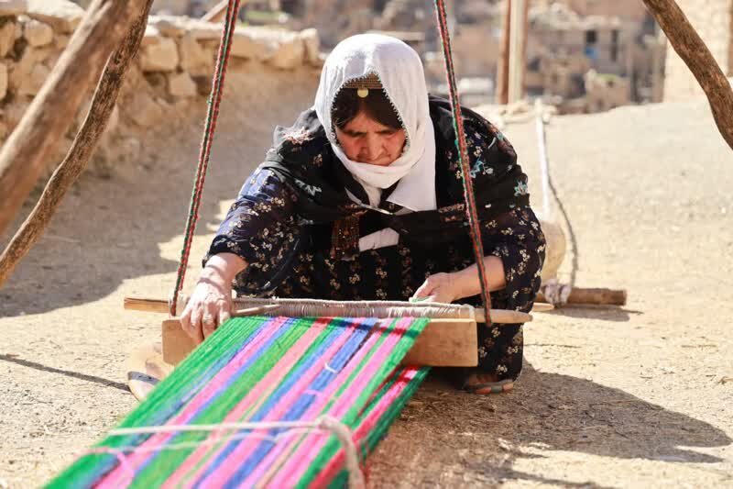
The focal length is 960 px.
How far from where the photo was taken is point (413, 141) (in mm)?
3039

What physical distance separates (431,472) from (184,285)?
9.34ft

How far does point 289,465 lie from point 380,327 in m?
0.79

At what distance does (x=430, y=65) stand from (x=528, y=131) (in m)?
15.1

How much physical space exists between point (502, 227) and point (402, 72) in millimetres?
600

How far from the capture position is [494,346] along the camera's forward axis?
3.12 metres

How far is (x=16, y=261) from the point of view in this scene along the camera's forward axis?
3289mm

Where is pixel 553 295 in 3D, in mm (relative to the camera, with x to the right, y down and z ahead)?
(905, 248, 4621)

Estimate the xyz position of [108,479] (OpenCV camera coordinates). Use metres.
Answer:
(-0.50, 0.46, 1.87)

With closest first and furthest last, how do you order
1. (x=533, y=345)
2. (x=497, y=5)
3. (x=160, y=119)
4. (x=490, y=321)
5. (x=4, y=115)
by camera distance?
1. (x=490, y=321)
2. (x=533, y=345)
3. (x=4, y=115)
4. (x=160, y=119)
5. (x=497, y=5)

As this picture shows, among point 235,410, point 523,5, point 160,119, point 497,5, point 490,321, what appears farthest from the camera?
point 497,5

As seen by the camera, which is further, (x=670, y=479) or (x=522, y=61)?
(x=522, y=61)

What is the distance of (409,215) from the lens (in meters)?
3.11

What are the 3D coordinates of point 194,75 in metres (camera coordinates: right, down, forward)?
(-1.60, -1.57, 8.91)

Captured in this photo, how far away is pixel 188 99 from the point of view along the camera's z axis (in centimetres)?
883

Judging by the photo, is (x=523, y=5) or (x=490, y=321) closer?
(x=490, y=321)

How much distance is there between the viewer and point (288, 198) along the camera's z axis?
3.16 metres

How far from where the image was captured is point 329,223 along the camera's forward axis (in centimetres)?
325

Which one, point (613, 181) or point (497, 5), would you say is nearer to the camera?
point (613, 181)

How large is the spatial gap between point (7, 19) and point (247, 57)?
3.29m

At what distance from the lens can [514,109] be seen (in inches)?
413

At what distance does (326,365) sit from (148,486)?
704 millimetres

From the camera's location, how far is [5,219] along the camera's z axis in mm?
1840
